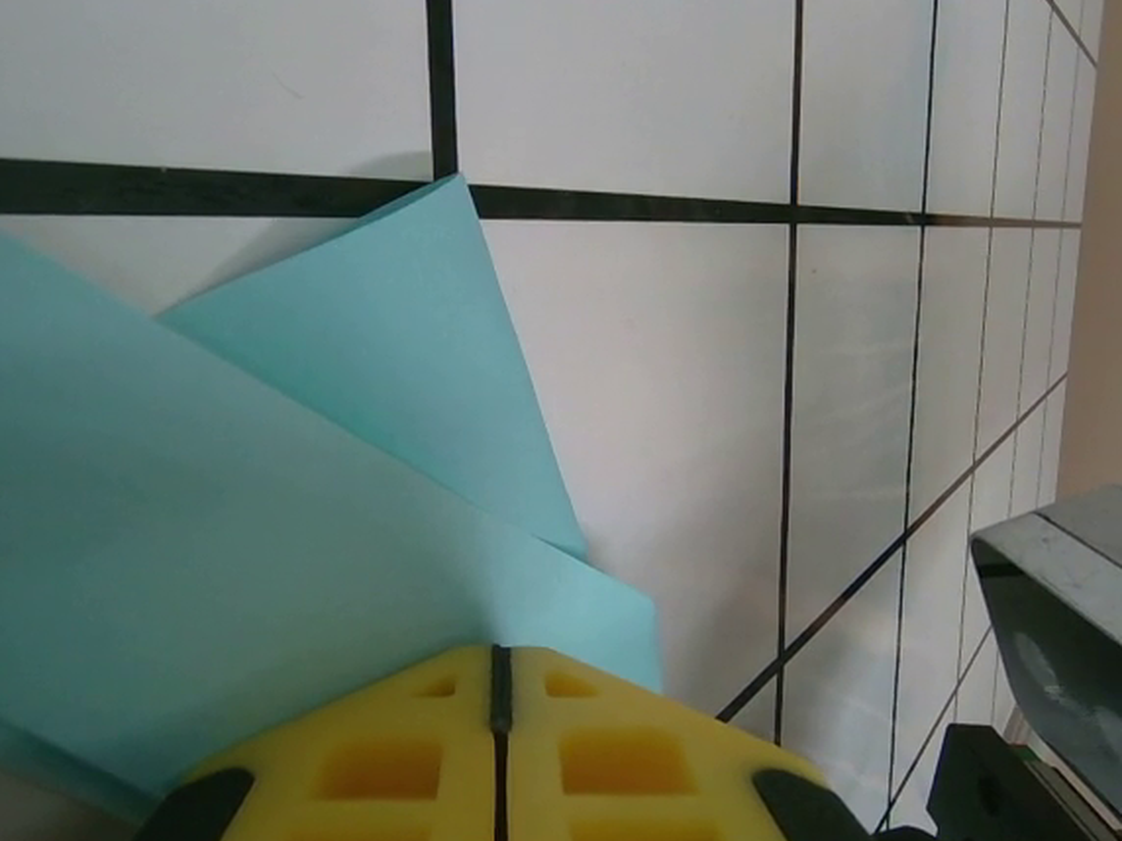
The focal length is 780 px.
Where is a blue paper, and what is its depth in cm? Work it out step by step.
Location: (130, 551)
Opposite edges: (131, 784), (333, 425)
Size in pixels = √((333 − 131)² + (784 − 425)²) = 412 px
Real size ≈ 3.6 cm
Distance = focal length × real size ÷ size in pixels = 780 × 3.6 ÷ 412 = 6.8 cm
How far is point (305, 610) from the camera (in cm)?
7.8
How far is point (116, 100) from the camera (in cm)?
6.1
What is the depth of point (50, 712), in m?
0.061
